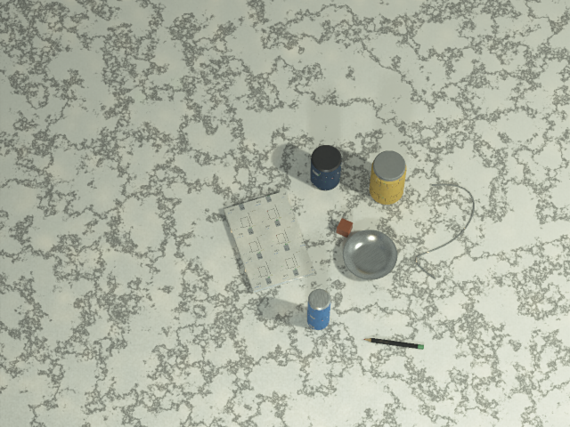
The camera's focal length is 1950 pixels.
Work out how far the spot at pixel (96,394) is from the camera's viewpoint.
4.55 m

what's the real distance the can at (325,167) to the block at (344,228)
0.15 m

does the can at (325,167) exceed 3 m in distance from the camera
yes

How far is the block at (344,228) from where the picture was taken?
4.71 m

